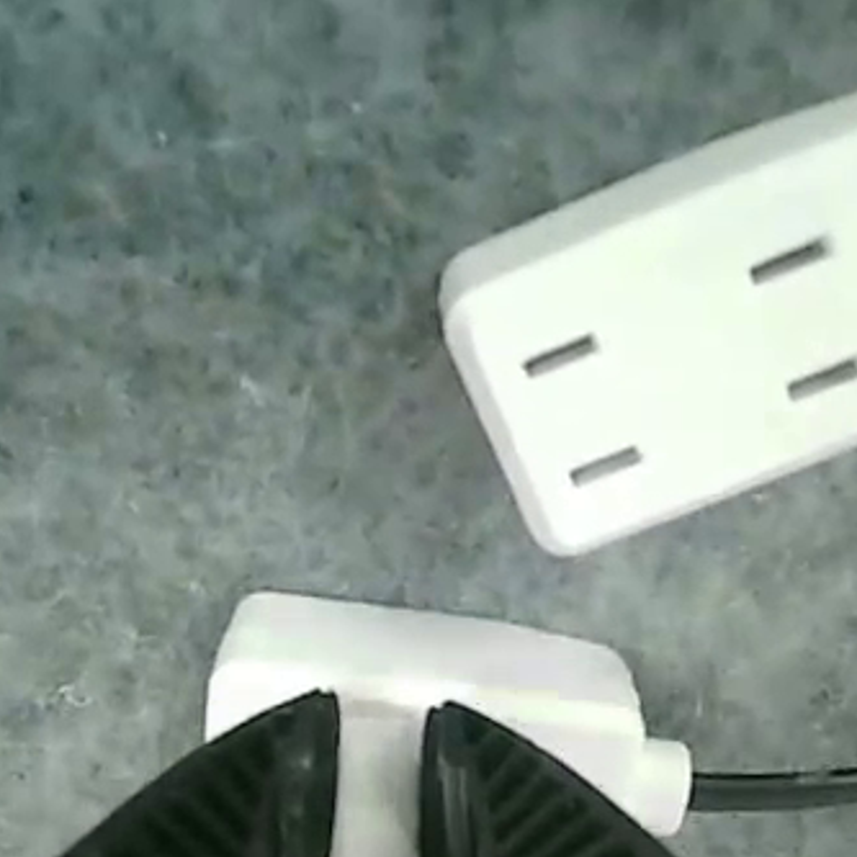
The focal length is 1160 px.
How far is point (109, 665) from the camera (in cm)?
14.2
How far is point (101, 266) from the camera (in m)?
0.121
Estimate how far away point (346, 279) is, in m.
0.120
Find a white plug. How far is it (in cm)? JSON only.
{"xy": [781, 294], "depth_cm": 10.4}
